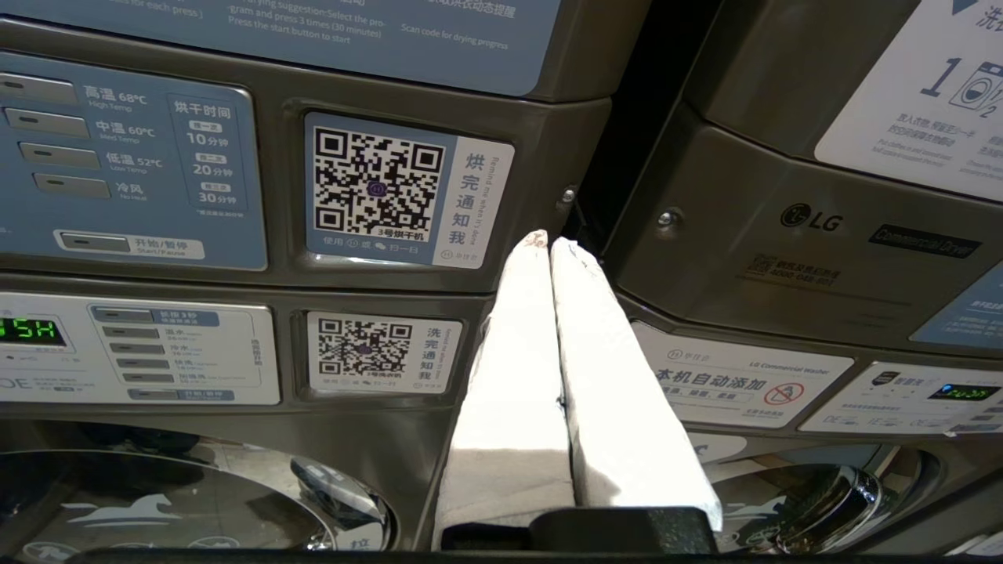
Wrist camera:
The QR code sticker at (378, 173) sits 257 mm from the camera.
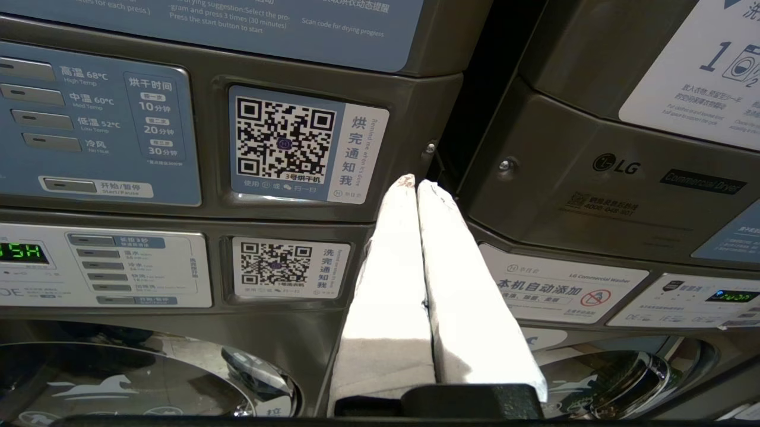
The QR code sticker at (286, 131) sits 254 mm from the camera.
